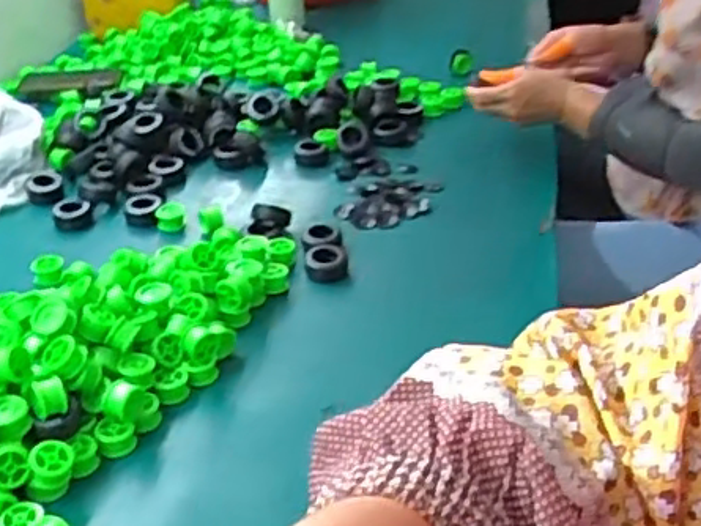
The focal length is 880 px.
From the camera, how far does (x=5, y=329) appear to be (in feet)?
2.57

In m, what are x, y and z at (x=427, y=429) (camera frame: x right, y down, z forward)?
(0.026, 0.056, 0.300)

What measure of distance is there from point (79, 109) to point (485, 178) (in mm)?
673

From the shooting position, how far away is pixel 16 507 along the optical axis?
2.326 ft

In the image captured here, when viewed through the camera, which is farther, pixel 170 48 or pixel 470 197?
pixel 170 48

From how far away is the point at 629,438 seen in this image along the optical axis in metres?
0.32

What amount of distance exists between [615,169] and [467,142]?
0.700ft

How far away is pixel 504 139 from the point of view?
1.28 metres

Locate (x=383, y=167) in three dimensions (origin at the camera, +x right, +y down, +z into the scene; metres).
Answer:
(0.047, -0.136, 1.260)

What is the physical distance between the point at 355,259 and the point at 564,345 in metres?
0.72

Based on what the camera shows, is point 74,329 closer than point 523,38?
Yes

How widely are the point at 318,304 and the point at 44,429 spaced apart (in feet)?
1.19

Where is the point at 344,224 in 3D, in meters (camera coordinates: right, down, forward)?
(-0.008, -0.048, 1.099)

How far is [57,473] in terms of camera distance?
725 millimetres

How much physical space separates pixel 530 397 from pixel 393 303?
73.9cm

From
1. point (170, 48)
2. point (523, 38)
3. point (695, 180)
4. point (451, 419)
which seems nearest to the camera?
point (451, 419)

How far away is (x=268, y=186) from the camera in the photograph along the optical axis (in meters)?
1.25

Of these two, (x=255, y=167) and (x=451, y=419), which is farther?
(x=255, y=167)

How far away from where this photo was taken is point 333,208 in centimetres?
118.0

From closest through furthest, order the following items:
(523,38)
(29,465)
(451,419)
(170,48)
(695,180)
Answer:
(451,419), (29,465), (695,180), (170,48), (523,38)

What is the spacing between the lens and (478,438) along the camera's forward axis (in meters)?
0.29

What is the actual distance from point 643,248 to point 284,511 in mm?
683

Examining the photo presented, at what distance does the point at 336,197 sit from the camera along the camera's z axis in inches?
47.48
